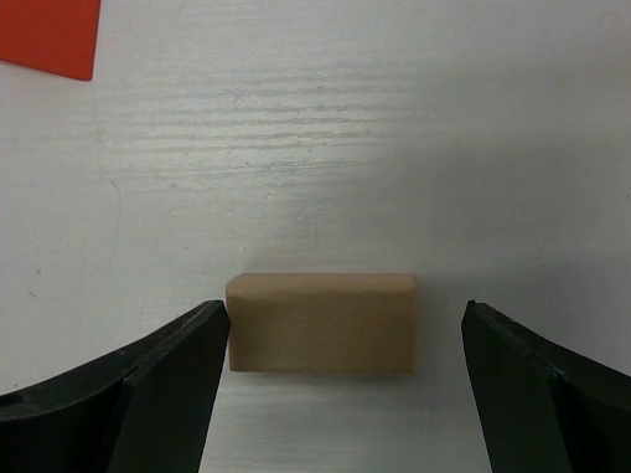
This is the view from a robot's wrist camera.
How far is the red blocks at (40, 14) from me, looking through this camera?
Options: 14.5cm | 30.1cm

14.5cm

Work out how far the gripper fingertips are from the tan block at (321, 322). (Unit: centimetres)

0.8cm

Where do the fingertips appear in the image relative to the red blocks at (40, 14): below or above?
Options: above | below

below

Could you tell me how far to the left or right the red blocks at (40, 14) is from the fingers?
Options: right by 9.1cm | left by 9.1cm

left by 9.1cm

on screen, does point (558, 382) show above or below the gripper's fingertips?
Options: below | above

below

